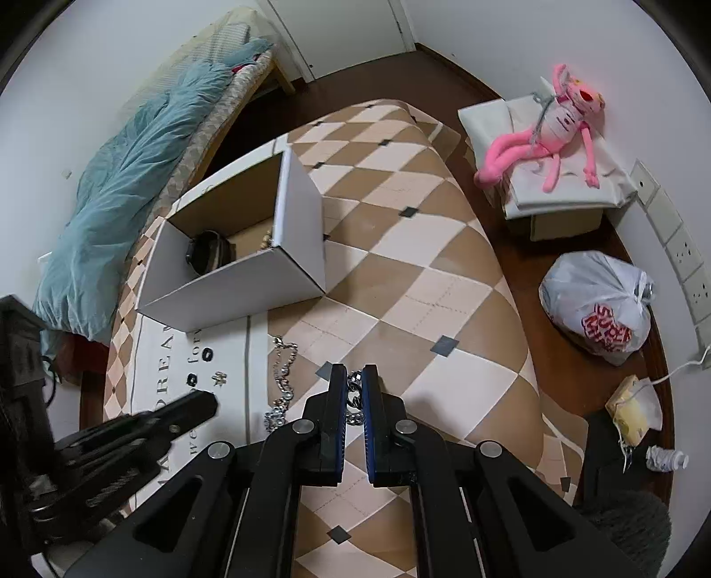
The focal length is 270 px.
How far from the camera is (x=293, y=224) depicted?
0.591ft

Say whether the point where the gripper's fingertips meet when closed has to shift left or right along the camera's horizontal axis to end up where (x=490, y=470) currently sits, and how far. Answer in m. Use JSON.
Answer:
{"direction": "right", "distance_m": 0.033}

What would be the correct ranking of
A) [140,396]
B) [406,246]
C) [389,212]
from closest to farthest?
[406,246] < [389,212] < [140,396]

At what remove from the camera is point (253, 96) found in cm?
167.2

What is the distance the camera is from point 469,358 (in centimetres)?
15.4

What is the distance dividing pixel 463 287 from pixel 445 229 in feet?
0.171

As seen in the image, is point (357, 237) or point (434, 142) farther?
point (434, 142)

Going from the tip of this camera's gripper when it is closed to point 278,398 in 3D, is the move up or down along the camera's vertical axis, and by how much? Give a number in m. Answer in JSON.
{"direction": "down", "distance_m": 0.036}

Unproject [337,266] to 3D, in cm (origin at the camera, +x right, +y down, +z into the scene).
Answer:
(-1.3, -3.0, 22.3)

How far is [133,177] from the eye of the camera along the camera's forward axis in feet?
1.407

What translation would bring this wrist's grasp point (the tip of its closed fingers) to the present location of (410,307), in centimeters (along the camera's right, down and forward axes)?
(3.8, -3.3, 5.6)

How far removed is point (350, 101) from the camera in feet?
4.035

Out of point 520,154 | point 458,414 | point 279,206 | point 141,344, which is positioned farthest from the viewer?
point 520,154

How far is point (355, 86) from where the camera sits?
1.326m

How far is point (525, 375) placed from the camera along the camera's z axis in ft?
0.446

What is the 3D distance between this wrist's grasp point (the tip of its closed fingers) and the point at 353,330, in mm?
67

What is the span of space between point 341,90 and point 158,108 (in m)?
1.183

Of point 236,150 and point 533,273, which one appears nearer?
point 533,273

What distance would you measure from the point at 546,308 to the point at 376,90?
1.449 m

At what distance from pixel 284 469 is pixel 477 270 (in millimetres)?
169

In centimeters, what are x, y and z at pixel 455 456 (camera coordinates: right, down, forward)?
(2.8, 4.3, 6.4)

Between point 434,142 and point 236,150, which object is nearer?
point 434,142

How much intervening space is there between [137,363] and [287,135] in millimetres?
401

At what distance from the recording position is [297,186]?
0.203m

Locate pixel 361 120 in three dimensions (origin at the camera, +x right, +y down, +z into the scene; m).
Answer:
(0.012, -0.246, 0.312)

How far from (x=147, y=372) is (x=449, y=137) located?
0.564 m

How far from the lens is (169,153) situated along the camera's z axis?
52.5cm
